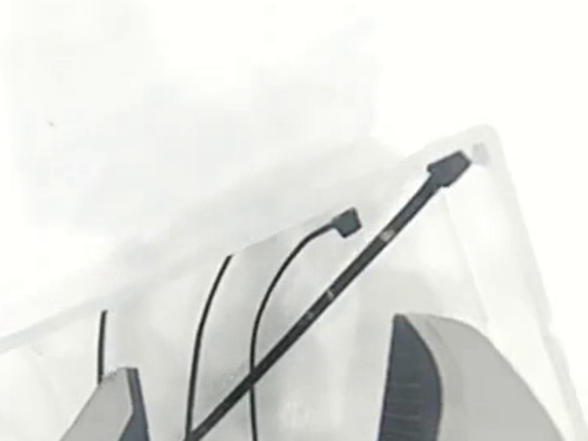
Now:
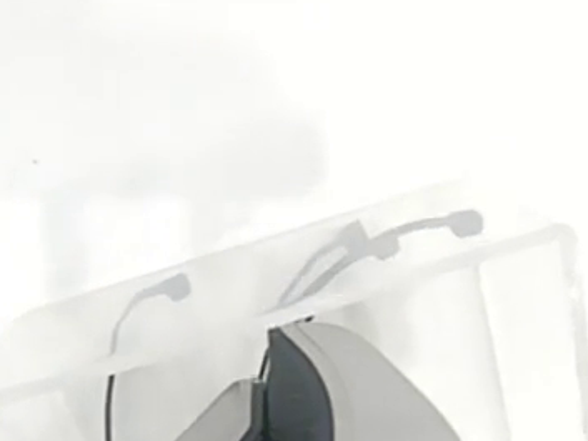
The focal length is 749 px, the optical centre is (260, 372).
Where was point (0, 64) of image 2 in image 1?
[8, 35]
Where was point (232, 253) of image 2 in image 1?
[236, 216]
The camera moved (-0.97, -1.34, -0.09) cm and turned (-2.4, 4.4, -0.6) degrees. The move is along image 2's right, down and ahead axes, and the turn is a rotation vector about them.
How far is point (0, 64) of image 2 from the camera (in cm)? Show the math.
In image 1: (8, 35)
Lens distortion: small
With the camera's turn undone = (8, 35) rotated by (2.4, -4.4, 0.6) degrees = (-60, -17)
Parallax in y = -17 - 64 = -81 px
Pixels from centre = -17 - 372 = -389 px
Depth = (focal length * move down - pixels from centre * move ahead) / parallax = (749 * (-1.34) - (-389) * (-0.09)) / (-81) = (-1003.66 - 35.01) / (-81) = -1038.67 / (-81) = 12.8 cm
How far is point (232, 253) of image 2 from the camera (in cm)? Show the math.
In image 1: (236, 216)
Lens distortion: small
With the camera's turn undone = (236, 216) rotated by (2.4, -4.4, 0.6) degrees = (179, 181)
Parallax in y = 181 - 253 = -72 px
Pixels from centre = 181 - 372 = -191 px
Depth = (focal length * move down - pixels from centre * move ahead) / parallax = (749 * (-1.34) - (-191) * (-0.09)) / (-72) = (-1003.66 - 17.19) / (-72) = -1020.85 / (-72) = 14.2 cm
